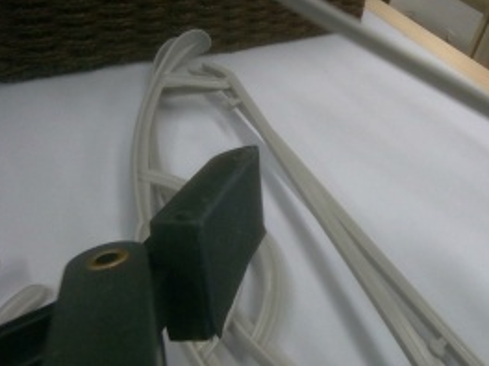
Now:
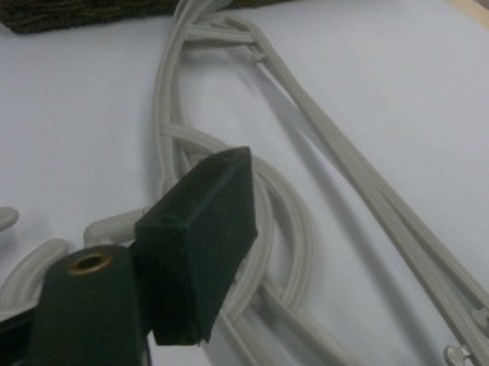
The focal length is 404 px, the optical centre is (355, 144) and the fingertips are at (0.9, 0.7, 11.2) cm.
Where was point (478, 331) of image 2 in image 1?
[435, 359]
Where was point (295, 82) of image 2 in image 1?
[268, 126]
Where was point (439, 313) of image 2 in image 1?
[398, 344]
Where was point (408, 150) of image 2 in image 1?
[375, 188]
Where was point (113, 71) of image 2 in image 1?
[94, 117]
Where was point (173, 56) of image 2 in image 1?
[152, 102]
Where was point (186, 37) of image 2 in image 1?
[164, 85]
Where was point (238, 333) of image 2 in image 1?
out of view
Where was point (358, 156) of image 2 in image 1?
[327, 195]
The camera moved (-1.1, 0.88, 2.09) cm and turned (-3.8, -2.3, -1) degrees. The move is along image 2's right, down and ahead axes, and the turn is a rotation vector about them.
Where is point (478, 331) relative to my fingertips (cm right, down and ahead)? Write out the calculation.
Match in image 1: (435, 359)
Lens distortion: small
With the camera's turn undone = (435, 359) rotated by (3.8, 2.3, 1) degrees = (446, 329)
Parallax in x = 446 − 478 = -32 px
Pixels from centre = 446 − 355 = 91 px
Depth = (focal length × move right − pixels from centre × move ahead) / parallax = (404 × (-1.1) − 91 × 2.09) / (-32) = (-444.4 − 190.19) / (-32) = -634.59 / (-32) = 19.8 cm
Right of the camera ≈ 6.1 cm
Down from the camera ≈ 9.3 cm
From the fingertips = (right, down, depth) − fingertips = (6.1, 9.3, 19.8) − (0.9, 0.7, 11.2) = (5.2, 8.6, 8.6) cm
Between the fingers? no
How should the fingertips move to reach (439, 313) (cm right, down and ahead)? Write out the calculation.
Match in image 1: (398, 344)
Lens distortion: small
With the camera's turn undone = (398, 344) rotated by (3.8, 2.3, 1) degrees = (410, 313)
Parallax in x = 410 − 439 = -29 px
Pixels from centre = 410 − 355 = 55 px
Depth = (focal length × move right − pixels from centre × move ahead) / parallax = (404 × (-1.1) − 55 × 2.09) / (-29) = (-444.4 − 114.95) / (-29) = -559.35 / (-29) = 19.3 cm
Right of the camera ≈ 4.1 cm
Down from the camera ≈ 8.2 cm
From the fingertips = (right, down, depth) − fingertips = (4.1, 8.2, 19.3) − (0.9, 0.7, 11.2) = (3.2, 7.5, 8.1) cm
Between the fingers? no
